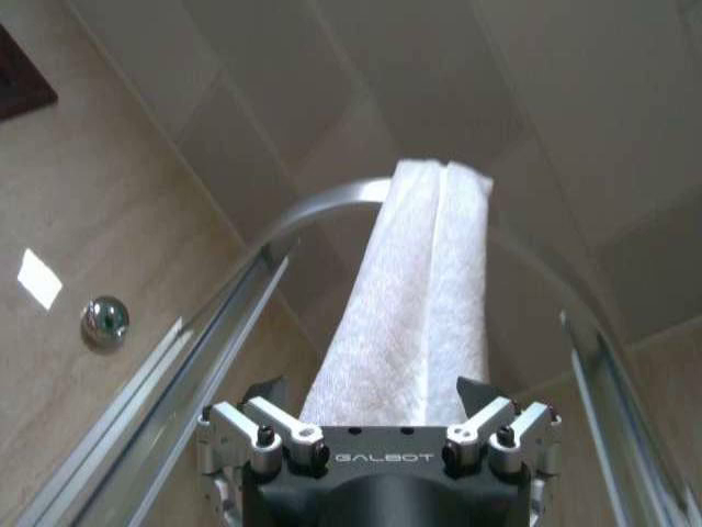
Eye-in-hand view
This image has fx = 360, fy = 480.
Distance of the spot at pixel (x=183, y=327) from the lens? Reply in plain English.
=> The spot at pixel (x=183, y=327) has a depth from the camera of 930 millimeters.
I need to know: is the spot at pixel (x=169, y=321) over 420 millimeters from the camera?
=> yes
i need the depth for the spot at pixel (x=52, y=488)
Reply in plain English.
=> The spot at pixel (x=52, y=488) lies at roughly 655 millimeters from the camera.
Estimate how far from the lens the spot at pixel (x=29, y=426) is. Reply in plain English.
=> The depth at the spot at pixel (x=29, y=426) is 683 millimeters.
What's the z-distance of the spot at pixel (x=638, y=199) from the camera? Reply in plain English.
=> The distance between the lens and the spot at pixel (x=638, y=199) is 867 millimeters.
quick q: the spot at pixel (x=201, y=103) under 2600 millimeters from the cam?
=> yes
i need the depth for the spot at pixel (x=539, y=135)
Reply in plain English.
=> From where the picture was taken, the spot at pixel (x=539, y=135) is about 872 millimeters away.
What's the straight distance from the spot at pixel (x=29, y=426) over to the spot at pixel (x=539, y=135)? Reply in plain English.
=> The spot at pixel (x=29, y=426) and the spot at pixel (x=539, y=135) are 1187 millimeters apart.
